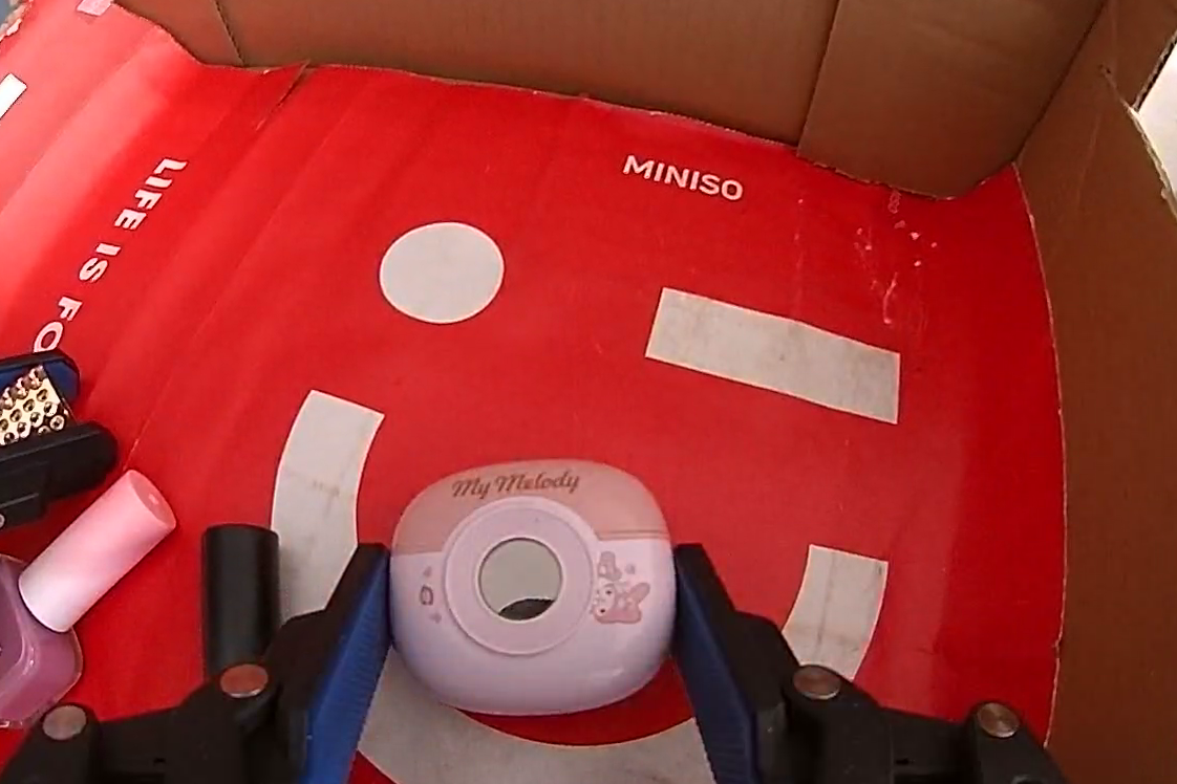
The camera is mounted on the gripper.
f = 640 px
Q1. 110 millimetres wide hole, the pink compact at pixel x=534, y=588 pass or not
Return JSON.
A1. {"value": true}

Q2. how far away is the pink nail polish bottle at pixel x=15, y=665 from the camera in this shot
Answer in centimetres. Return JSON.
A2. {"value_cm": 10}

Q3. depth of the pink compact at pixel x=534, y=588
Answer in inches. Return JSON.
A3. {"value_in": 4}

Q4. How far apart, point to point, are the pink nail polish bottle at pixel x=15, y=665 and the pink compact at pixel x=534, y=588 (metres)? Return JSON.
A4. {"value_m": 0.12}

